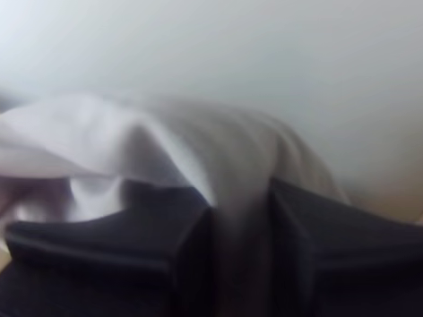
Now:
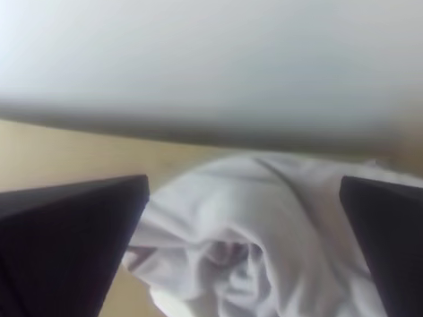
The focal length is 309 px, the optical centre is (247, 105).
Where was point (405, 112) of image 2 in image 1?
[375, 178]
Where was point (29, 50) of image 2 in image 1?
[60, 66]
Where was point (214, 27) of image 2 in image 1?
[238, 89]
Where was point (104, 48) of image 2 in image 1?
[136, 84]
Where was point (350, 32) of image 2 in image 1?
[344, 111]
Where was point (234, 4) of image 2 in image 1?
[258, 74]
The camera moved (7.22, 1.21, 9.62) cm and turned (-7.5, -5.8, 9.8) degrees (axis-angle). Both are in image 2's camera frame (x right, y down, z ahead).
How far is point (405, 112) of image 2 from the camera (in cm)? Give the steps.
In image 1: (375, 178)
Lens distortion: too large to triangulate
Depth by eye ≈ 51.5 cm
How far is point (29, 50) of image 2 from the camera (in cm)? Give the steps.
In image 1: (60, 66)
Lens distortion: too large to triangulate
Depth by eye ≈ 46.1 cm
